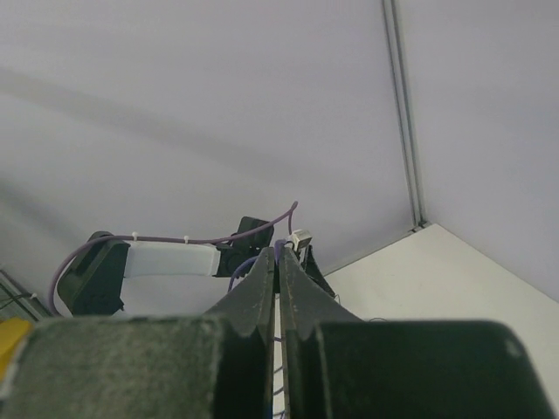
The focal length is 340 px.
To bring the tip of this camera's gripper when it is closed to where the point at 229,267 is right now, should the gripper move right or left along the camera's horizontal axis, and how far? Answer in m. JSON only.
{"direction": "left", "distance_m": 0.095}

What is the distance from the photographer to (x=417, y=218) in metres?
1.01

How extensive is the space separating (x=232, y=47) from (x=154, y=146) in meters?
0.26

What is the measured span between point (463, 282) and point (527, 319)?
0.461 feet

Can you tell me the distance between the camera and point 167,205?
0.80 meters

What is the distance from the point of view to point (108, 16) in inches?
24.10

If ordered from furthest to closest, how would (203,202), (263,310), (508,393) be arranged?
(203,202), (263,310), (508,393)

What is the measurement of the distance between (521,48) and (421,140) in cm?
35.4

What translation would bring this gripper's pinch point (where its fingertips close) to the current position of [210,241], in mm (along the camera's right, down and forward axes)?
(-131, 35, 500)

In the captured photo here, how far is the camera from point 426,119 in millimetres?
808

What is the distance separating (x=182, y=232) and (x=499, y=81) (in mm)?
723

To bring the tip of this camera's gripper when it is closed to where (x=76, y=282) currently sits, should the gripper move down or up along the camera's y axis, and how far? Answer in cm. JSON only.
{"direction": "down", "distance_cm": 8.1}

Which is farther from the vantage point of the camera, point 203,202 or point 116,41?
point 203,202

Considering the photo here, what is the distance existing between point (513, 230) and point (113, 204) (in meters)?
0.86

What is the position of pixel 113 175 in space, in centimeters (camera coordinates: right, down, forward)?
(-36.1, -8.2, 73.4)

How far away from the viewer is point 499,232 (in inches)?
29.08

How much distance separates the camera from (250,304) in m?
0.09

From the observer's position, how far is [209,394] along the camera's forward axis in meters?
0.03

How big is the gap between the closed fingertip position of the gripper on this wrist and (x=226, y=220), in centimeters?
71.9

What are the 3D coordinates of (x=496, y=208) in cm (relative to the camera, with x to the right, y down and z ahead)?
(45.8, -1.2, 71.6)

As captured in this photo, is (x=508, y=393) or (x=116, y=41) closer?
(x=508, y=393)

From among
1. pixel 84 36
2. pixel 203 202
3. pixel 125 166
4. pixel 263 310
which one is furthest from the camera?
pixel 203 202

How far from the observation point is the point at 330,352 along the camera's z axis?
32mm

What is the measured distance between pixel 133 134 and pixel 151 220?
0.664ft

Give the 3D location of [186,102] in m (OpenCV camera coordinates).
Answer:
(-0.197, -0.233, 0.711)

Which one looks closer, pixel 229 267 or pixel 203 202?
pixel 229 267

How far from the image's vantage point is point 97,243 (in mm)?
517
